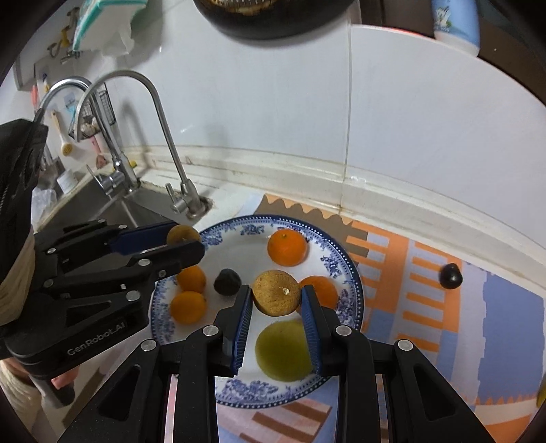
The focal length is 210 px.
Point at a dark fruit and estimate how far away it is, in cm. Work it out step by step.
Pixel: (228, 281)
Edges: (220, 295), (235, 271)
Span in the image = √((235 − 220)² + (295 − 271)²) = 28 px
Physical span ≈ 2.8 cm
Distance from the camera = focal length × physical span ÷ span in the image = 210 × 2.8 ÷ 28 = 21.0 cm
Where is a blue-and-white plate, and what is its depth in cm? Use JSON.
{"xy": [345, 270], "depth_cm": 20.2}
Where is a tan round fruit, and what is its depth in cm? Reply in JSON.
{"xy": [275, 297], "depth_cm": 10.9}
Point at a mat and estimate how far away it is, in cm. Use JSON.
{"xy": [426, 295], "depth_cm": 17.9}
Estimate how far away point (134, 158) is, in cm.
49.7
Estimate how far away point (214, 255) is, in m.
0.24
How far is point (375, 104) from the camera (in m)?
0.18
